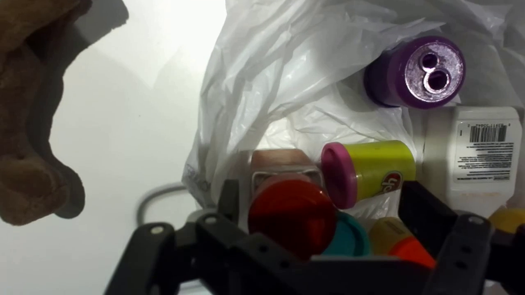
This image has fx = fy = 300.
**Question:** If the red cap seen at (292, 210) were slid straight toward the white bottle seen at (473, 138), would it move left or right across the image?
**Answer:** right

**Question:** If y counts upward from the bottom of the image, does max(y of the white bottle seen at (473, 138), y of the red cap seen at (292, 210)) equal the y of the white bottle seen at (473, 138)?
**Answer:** yes

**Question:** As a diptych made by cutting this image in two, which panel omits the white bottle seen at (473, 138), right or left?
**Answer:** left

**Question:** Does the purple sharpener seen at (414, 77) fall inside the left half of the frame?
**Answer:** no

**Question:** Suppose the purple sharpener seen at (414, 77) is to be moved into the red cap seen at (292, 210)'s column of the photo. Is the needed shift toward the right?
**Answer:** no

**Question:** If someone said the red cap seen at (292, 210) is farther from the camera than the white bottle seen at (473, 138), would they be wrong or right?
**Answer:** wrong

